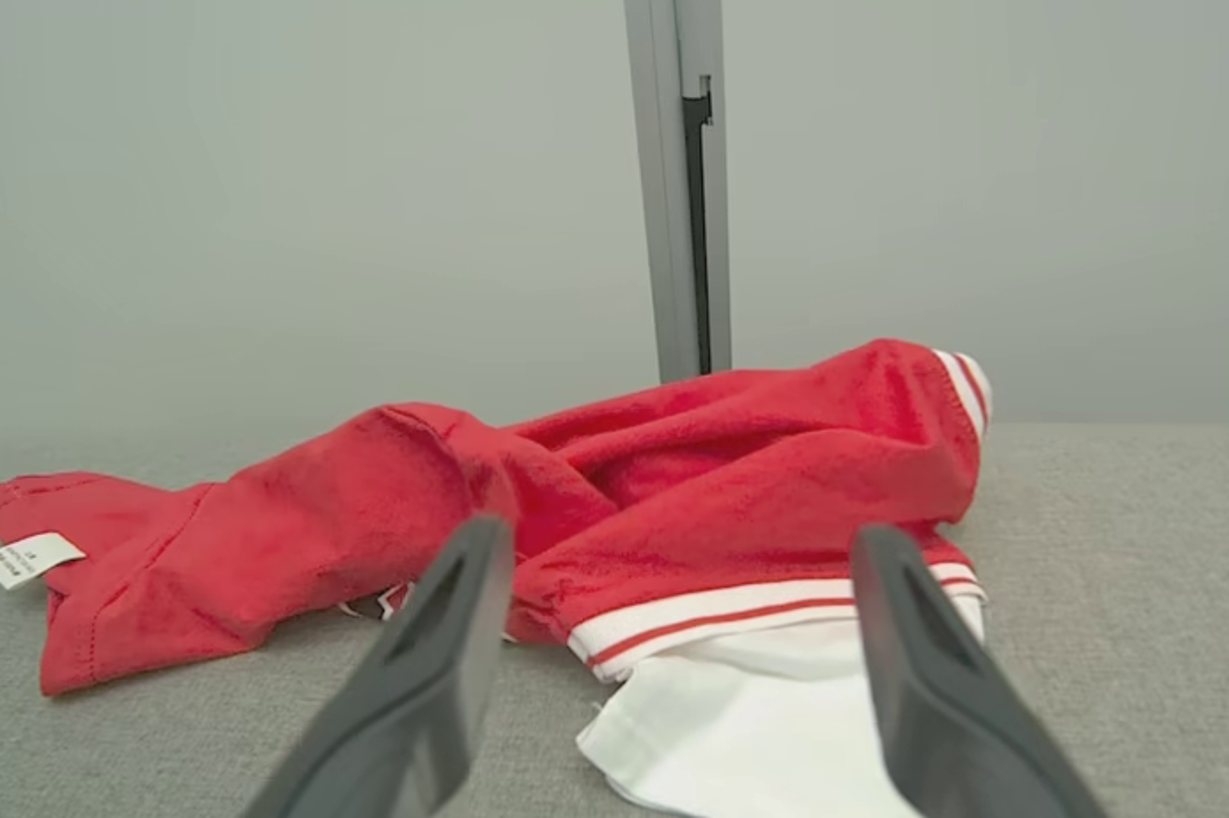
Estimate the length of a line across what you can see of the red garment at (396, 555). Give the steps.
Physical span: about 34.0 cm
Endpoints: (51, 602), (975, 479)
Span in pixels = sqrt((975 - 51)^2 + (602 - 479)^2) = 932 px
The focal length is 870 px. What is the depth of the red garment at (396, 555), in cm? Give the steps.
Distance from the camera = focal length * physical span / span in pixels = 870 * 34.0 / 932 = 31.7 cm
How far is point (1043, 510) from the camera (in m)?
0.371
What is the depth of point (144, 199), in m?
0.728
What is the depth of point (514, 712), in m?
0.280
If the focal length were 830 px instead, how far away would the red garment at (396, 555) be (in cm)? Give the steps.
Distance from the camera = focal length * physical span / span in pixels = 830 * 34.0 / 932 = 30.3 cm
